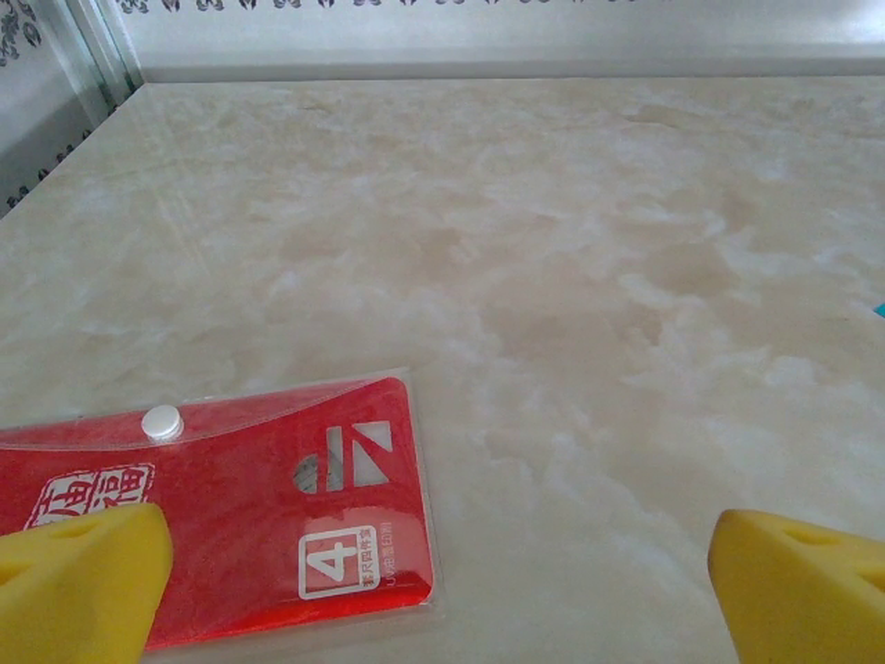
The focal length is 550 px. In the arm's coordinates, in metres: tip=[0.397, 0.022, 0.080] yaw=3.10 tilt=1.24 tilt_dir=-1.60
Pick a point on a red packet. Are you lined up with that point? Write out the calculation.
Red packet: pixel (237, 519)
Going straight down, the gripper lands at: (442, 649)
Gap right in the image ≈ -0.062 m
Gap up in the image ≈ 0.033 m
Image right, in the arm's axes = (cos(yaw), sin(yaw)) = (cos(3.10), sin(3.10)) = (-0.999, 0.042)
Image up, in the arm's axes = (-sin(yaw), cos(yaw)) = (-0.042, -0.999)
Move = gap right * image right + gap up * image up = -0.062 * (-0.999, 0.042) + 0.033 * (-0.042, -0.999) = (0.061, -0.036) m
New position = tip + move = (0.397, 0.022) + (0.061, -0.036) = (0.458, -0.014) m
Distance to move = sqrt(0.061^2 + (-0.036)^2) = 0.071 m
Lined up (within 0.02 m)? 0.071 >= 0.02, so no
